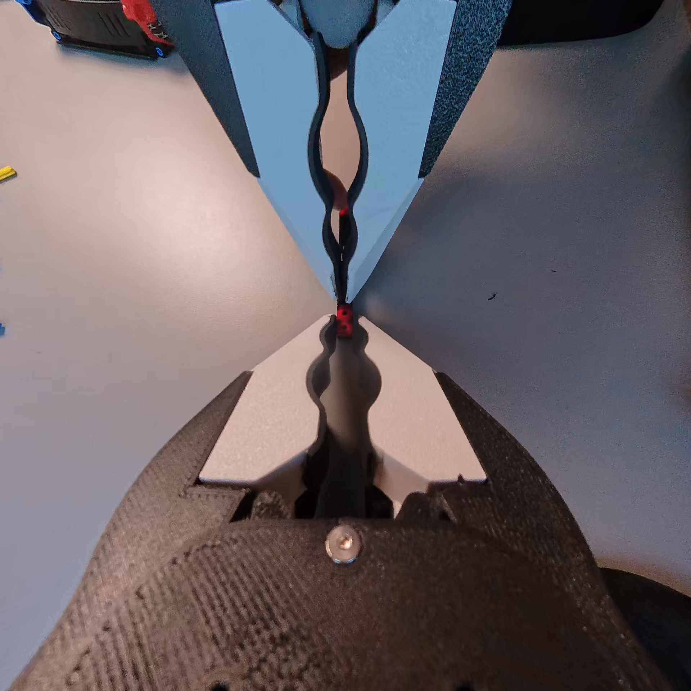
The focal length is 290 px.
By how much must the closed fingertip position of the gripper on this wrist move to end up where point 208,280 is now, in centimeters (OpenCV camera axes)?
(-8.0, -2.4, 1.7)

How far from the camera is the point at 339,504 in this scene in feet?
0.434

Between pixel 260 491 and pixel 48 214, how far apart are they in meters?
0.246

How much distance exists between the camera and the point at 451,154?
18.6cm

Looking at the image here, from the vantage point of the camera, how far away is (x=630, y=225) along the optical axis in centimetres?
16.5

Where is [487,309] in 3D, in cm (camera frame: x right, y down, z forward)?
(7.6, -1.9, 15.5)

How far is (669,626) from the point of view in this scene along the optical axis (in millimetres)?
101

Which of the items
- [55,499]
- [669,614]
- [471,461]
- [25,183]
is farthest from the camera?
[25,183]

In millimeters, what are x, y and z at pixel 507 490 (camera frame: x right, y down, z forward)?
(35, 31, 62)

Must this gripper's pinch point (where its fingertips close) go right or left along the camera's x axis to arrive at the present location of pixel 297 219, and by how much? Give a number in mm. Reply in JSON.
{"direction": "left", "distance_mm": 19}

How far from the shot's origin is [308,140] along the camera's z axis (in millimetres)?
94

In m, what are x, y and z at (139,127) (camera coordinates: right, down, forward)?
(-0.148, -0.156, 0.208)

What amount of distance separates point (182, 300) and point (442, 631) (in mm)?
178

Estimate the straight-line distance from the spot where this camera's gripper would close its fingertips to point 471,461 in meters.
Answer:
0.099

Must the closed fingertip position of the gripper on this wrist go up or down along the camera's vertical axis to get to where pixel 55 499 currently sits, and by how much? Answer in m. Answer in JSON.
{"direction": "down", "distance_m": 0.088}

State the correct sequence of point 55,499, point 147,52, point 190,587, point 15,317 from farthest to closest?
point 147,52, point 15,317, point 55,499, point 190,587

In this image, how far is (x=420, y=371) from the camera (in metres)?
0.096

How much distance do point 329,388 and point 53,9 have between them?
345 millimetres

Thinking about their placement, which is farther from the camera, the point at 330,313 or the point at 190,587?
the point at 330,313

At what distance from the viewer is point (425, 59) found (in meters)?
0.081

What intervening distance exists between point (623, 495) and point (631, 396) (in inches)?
1.78

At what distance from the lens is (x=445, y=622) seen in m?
0.042

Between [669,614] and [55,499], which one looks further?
[55,499]

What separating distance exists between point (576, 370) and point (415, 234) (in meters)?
0.110

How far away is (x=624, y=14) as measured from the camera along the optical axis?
0.199 metres

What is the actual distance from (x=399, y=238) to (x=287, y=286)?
0.071m

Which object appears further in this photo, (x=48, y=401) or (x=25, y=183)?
(x=25, y=183)
